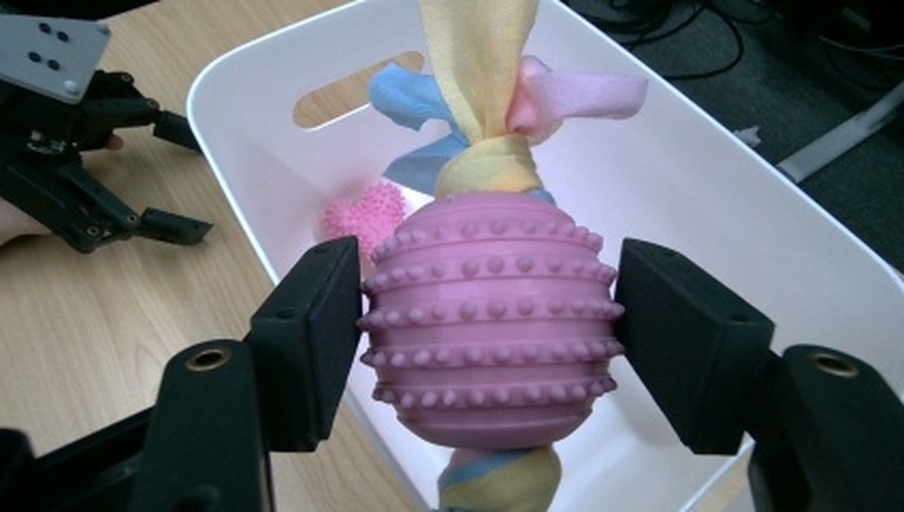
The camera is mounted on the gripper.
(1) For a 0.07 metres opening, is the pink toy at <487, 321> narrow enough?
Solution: Yes.
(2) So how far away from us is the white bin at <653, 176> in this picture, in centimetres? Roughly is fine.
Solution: Approximately 23 centimetres.
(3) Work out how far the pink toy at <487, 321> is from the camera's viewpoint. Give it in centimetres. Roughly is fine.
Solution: Approximately 8 centimetres.
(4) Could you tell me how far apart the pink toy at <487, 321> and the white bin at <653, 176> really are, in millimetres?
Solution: Approximately 192 millimetres.
